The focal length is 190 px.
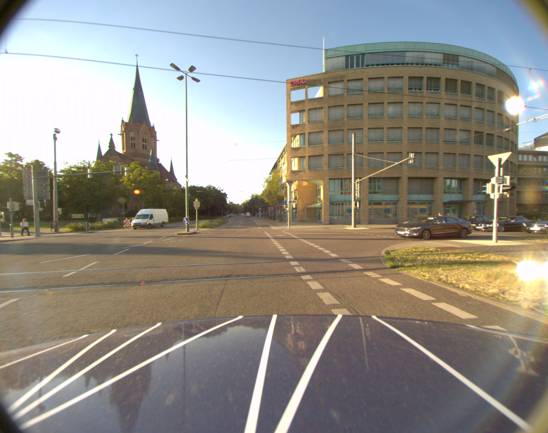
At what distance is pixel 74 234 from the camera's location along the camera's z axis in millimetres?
19929

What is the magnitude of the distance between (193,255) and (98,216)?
179ft

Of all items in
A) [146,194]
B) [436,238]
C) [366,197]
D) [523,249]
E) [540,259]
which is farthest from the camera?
[146,194]

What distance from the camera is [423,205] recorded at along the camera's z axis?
28311mm

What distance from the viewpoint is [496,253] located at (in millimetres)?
7574

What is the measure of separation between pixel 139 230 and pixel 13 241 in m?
10.2

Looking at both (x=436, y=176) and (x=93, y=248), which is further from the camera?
(x=436, y=176)

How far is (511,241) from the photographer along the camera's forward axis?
10.7m

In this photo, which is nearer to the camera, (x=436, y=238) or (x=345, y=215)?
(x=436, y=238)

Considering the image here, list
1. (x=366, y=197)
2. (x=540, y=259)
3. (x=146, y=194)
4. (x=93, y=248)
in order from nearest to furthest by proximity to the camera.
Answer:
(x=540, y=259)
(x=93, y=248)
(x=366, y=197)
(x=146, y=194)

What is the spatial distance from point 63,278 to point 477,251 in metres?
14.6

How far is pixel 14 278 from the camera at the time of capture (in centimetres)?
542

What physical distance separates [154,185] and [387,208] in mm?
42923

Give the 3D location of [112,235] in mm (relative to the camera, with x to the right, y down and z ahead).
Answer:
(-15081, 1539, 17815)

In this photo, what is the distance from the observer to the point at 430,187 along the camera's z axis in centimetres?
2825

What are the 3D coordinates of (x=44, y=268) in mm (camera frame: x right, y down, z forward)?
(-7649, 1646, 6376)

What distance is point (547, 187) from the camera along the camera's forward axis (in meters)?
48.9

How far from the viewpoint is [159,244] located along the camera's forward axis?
37.2ft

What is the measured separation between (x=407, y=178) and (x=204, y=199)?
6180 cm

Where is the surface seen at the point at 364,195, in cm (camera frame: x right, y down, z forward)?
(1286, -336, 2755)

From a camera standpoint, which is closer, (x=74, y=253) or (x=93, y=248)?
(x=74, y=253)

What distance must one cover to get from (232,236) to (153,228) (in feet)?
55.9

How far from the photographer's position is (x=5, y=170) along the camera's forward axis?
4916 centimetres
